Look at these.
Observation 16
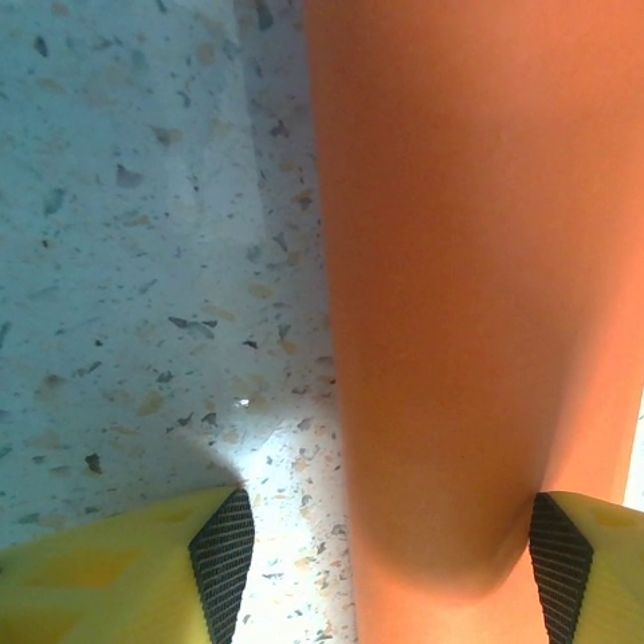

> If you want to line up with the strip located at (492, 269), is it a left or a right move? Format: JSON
{"answer": "right"}
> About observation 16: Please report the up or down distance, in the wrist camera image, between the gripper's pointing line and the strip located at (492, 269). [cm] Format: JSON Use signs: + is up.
{"up_cm": 4.3}
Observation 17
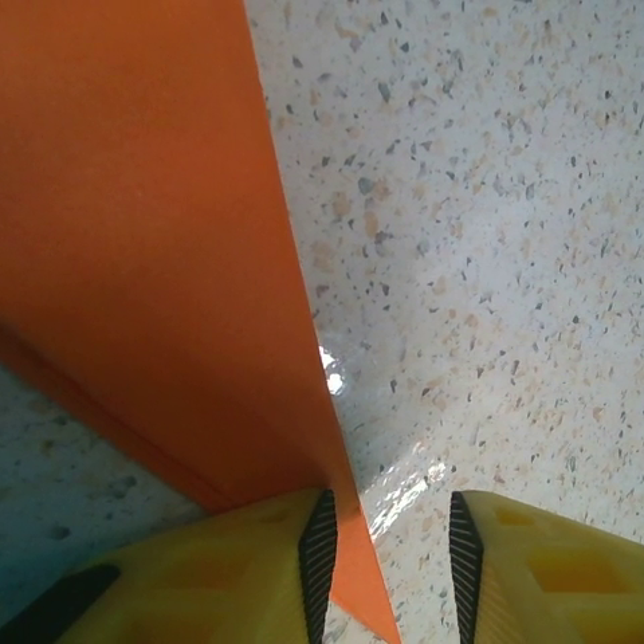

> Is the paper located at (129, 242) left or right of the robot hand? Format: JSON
{"answer": "left"}
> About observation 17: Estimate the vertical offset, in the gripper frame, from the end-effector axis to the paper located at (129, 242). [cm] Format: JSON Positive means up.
{"up_cm": 5.1}
